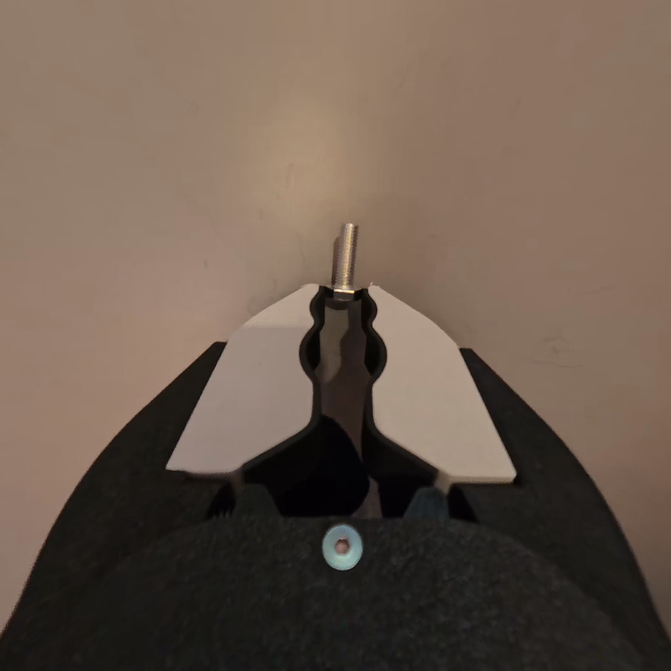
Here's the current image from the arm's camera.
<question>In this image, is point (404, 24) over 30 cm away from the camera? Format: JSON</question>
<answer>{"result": false}</answer>
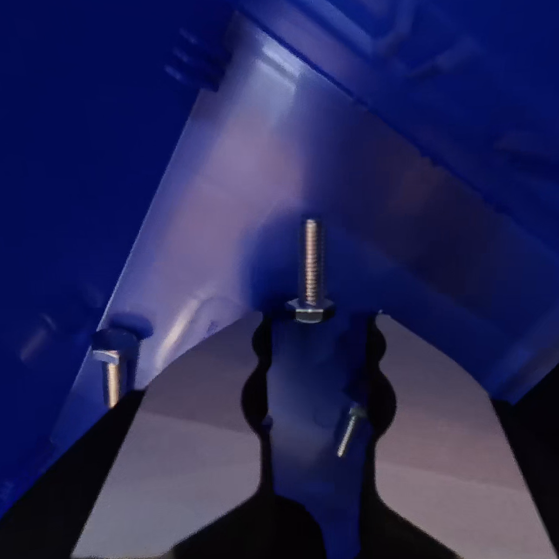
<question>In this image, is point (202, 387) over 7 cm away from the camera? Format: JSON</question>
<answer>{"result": true}</answer>
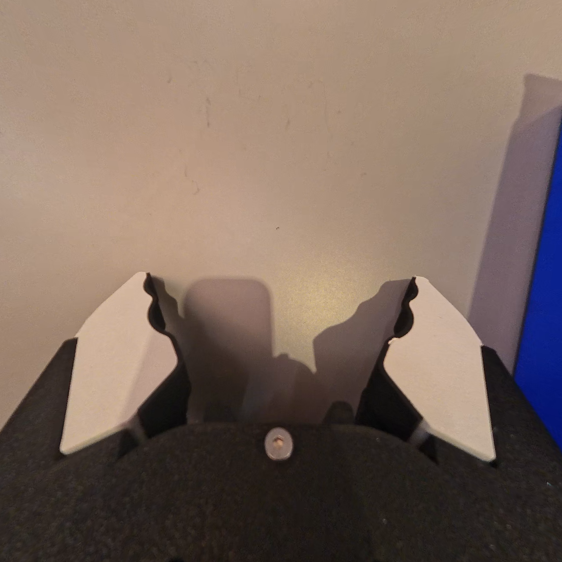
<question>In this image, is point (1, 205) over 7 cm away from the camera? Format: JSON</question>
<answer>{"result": true}</answer>
